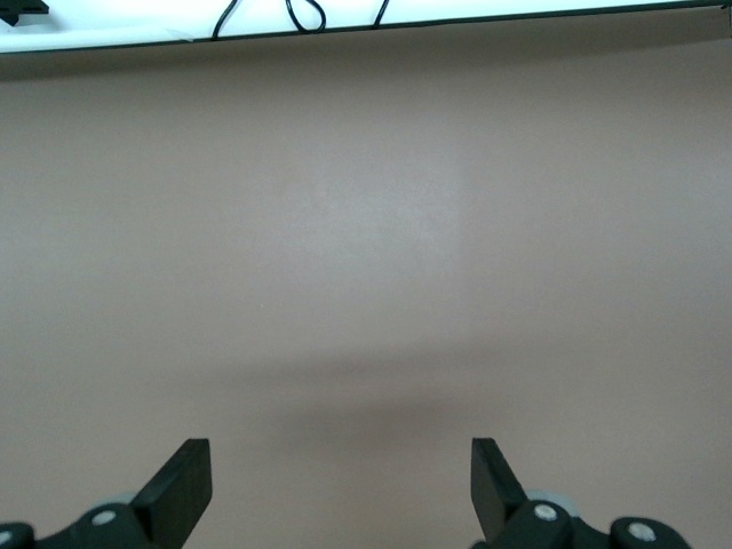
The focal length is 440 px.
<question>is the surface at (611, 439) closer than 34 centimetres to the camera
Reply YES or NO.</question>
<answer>NO</answer>
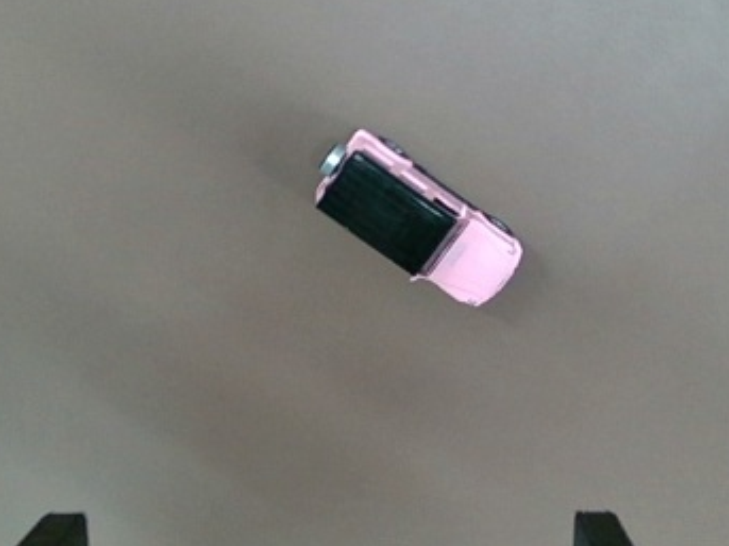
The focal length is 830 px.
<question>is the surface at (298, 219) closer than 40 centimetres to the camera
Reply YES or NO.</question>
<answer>NO</answer>
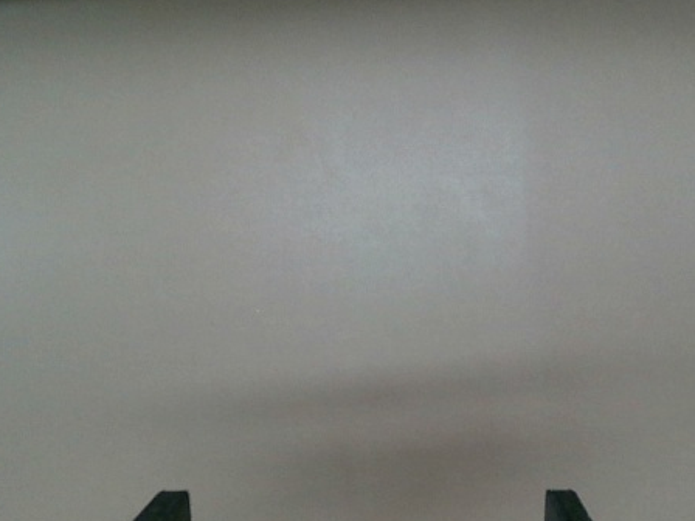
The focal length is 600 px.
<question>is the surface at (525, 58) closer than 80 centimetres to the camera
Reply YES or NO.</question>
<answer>YES</answer>
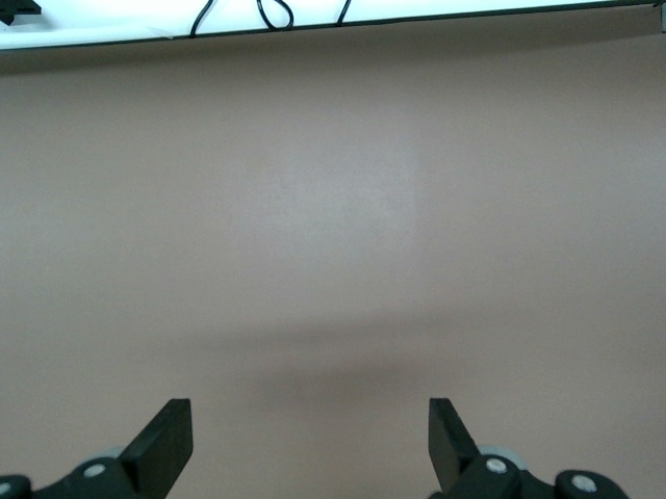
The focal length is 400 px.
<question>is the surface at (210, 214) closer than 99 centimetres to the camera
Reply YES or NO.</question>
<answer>YES</answer>
